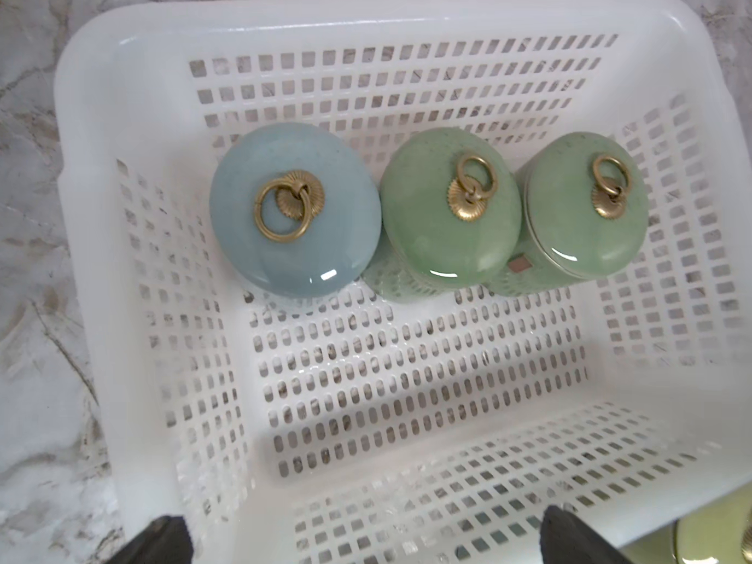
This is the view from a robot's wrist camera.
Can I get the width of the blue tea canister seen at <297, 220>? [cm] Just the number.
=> 7.5
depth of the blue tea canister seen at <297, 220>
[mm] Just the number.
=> 160
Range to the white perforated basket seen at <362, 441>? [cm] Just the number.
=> 25.5
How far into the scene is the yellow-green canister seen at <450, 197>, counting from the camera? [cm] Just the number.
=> 17.8
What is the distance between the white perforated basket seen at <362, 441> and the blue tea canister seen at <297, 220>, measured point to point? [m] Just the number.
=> 0.155
